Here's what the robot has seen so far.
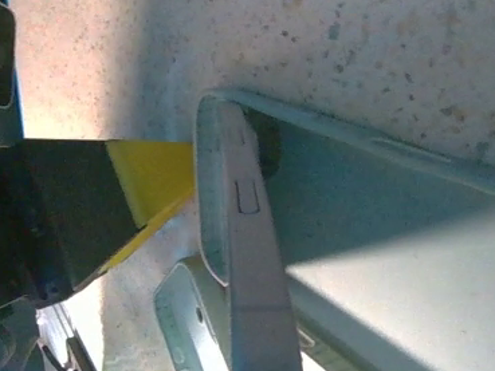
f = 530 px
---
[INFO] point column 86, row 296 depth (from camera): 46.6cm
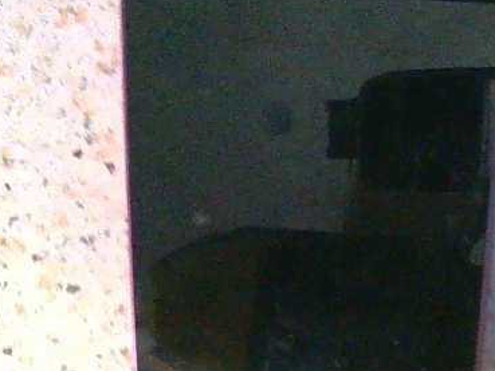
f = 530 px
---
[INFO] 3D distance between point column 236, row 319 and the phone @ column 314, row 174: 3.6cm
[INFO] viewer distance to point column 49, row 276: 12.6cm
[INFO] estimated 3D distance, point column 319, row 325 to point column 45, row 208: 6.9cm
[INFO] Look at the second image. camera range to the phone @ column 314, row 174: 10.7cm
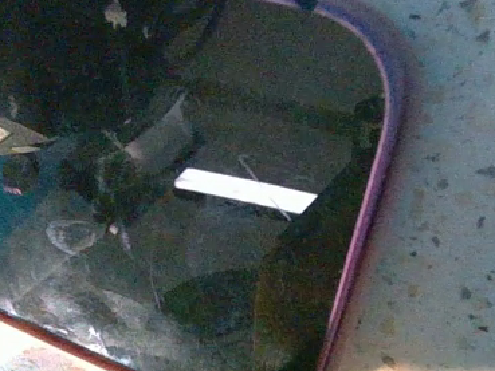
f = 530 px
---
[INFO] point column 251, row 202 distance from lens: 8.0cm
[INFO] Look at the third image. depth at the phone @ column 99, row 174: 8.9cm
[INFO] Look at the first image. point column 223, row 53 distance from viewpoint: 19.6cm
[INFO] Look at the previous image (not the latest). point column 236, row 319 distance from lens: 11.4cm
